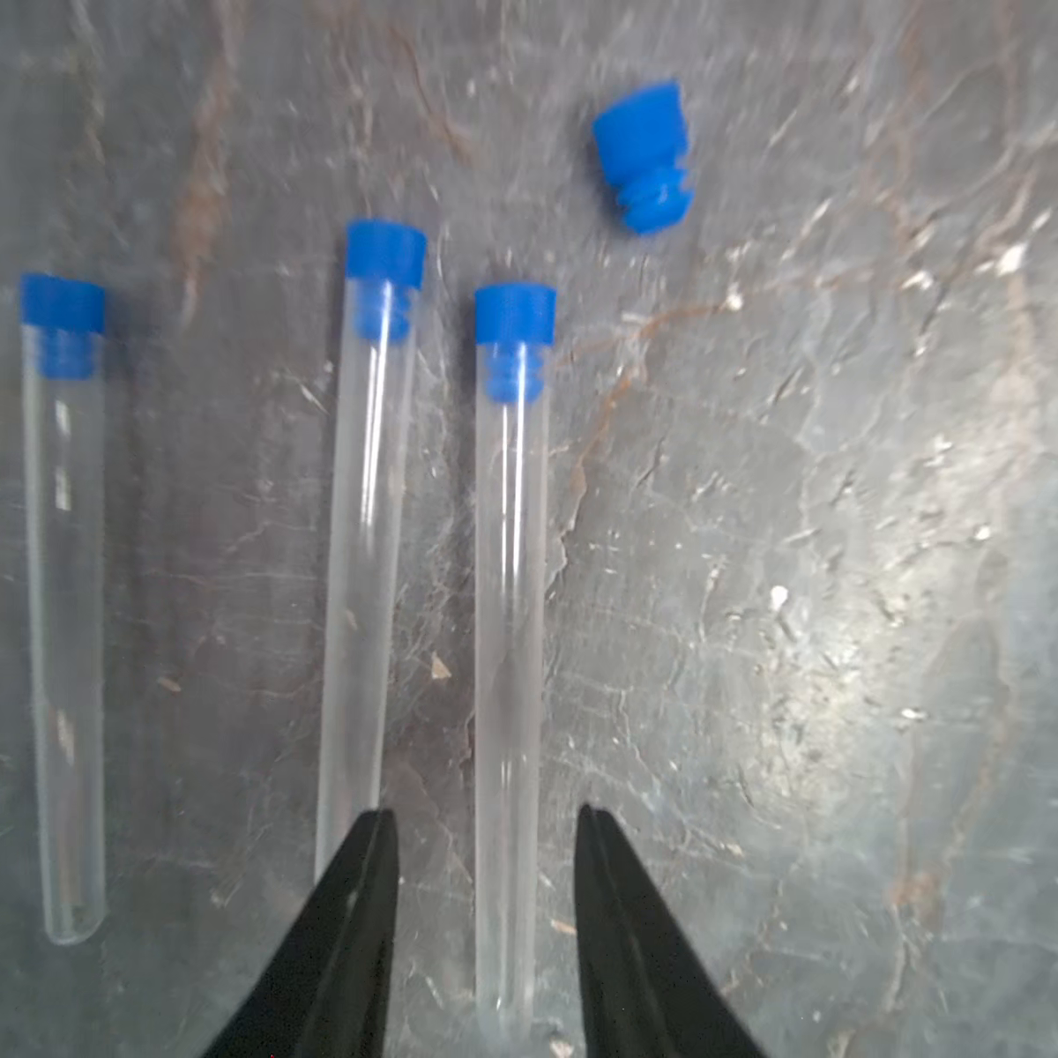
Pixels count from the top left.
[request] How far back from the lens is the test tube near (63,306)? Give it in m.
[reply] It's about 0.131 meters away.
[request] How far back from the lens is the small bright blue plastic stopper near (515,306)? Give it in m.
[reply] It's about 0.114 meters away.
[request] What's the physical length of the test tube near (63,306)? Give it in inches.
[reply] Roughly 6.7 inches.
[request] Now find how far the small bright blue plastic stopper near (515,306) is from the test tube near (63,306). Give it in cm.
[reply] About 10.1 centimeters.
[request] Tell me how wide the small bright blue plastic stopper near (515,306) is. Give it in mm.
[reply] I'd estimate 15 millimeters.
